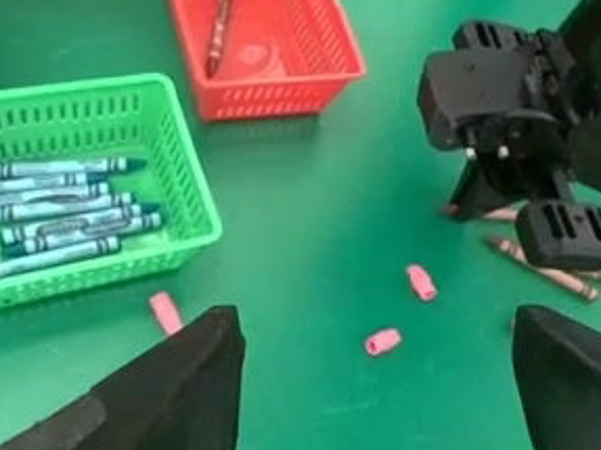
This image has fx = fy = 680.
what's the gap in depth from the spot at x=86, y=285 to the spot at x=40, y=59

approx. 2.9 inches

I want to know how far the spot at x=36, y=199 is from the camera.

approx. 15.7 inches

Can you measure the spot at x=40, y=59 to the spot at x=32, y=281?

approx. 7.5 inches

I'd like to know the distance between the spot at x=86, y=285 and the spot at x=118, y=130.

approx. 4.0 inches

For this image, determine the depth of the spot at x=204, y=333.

approx. 3.7 inches

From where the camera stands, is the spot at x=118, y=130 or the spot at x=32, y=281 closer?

the spot at x=32, y=281

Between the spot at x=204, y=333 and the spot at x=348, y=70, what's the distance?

approx. 15.4 inches

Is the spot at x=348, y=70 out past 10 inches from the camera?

yes

